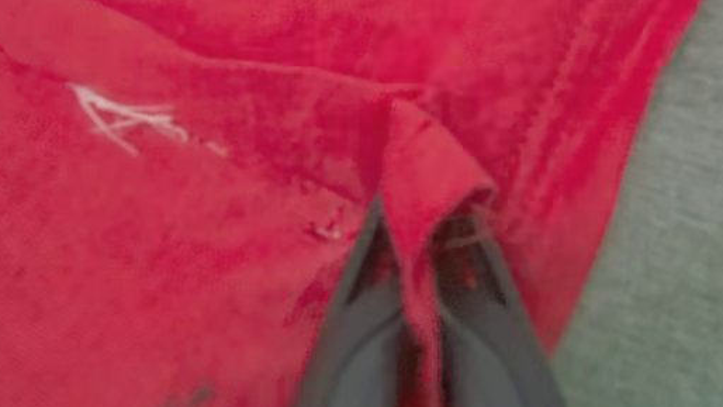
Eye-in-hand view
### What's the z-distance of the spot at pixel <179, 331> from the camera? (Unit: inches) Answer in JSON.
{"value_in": 4.1}

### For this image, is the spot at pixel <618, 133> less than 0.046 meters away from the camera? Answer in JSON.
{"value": false}

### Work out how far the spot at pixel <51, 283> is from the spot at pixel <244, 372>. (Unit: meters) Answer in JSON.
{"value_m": 0.034}

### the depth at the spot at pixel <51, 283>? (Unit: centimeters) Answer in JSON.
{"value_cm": 10.9}

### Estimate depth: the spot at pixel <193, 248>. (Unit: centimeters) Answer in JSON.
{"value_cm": 10.7}

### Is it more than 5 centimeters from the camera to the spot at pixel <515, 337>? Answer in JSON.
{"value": true}

